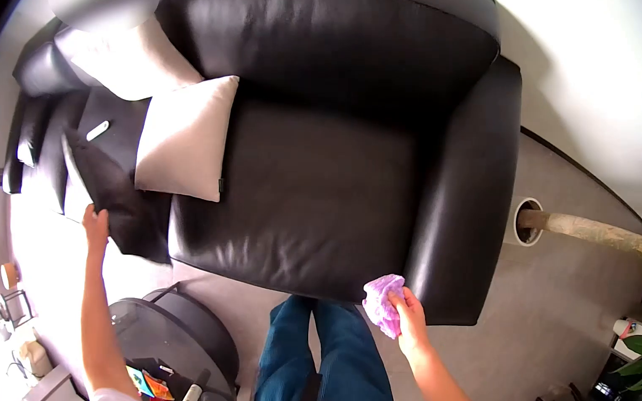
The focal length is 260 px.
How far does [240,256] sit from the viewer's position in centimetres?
83.5

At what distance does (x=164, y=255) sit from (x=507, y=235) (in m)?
1.511

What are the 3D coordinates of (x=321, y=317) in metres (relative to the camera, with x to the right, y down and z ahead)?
(-0.005, 0.508, 1.045)

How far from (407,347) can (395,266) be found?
490 mm

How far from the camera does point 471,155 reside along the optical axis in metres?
0.636

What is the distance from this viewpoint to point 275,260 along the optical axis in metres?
0.831

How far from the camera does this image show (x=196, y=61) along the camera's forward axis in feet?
2.352

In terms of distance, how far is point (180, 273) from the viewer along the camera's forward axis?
4.315ft

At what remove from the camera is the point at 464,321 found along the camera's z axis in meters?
0.723

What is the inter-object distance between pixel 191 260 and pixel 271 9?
0.870 meters

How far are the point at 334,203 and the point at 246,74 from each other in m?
0.525

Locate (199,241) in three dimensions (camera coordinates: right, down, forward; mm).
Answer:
(-456, 142, 875)

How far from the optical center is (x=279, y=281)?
85.1 centimetres

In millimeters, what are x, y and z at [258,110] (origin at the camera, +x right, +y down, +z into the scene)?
(-220, -308, 834)

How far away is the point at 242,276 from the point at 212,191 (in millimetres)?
313

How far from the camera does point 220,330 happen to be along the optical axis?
4.216 feet

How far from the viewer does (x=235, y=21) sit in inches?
21.22
